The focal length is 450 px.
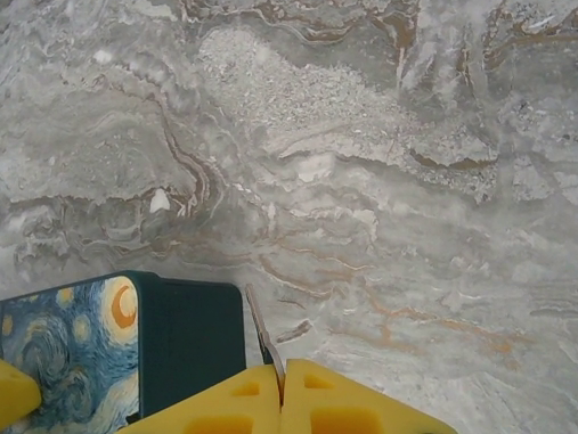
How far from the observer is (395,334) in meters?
0.21

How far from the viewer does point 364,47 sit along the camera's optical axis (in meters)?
0.25

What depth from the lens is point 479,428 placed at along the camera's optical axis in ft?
0.60

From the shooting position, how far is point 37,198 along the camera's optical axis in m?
0.43

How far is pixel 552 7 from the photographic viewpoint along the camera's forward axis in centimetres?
19.4

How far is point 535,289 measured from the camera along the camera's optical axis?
180 mm

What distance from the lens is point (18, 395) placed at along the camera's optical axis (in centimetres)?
23.2

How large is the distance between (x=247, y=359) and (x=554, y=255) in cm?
16.5

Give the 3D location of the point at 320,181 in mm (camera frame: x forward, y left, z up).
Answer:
(249, -18, 20)

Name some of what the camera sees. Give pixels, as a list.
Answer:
- key [265, 338]

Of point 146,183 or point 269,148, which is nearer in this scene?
point 269,148

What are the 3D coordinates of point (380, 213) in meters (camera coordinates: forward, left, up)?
(0.225, -0.046, 0.002)

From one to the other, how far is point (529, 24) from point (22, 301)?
31.4 cm

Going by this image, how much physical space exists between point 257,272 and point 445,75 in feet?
0.48

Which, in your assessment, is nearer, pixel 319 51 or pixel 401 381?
pixel 401 381

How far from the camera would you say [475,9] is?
214mm

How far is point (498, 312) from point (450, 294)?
0.067ft

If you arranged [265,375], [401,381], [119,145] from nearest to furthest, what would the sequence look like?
[265,375], [401,381], [119,145]
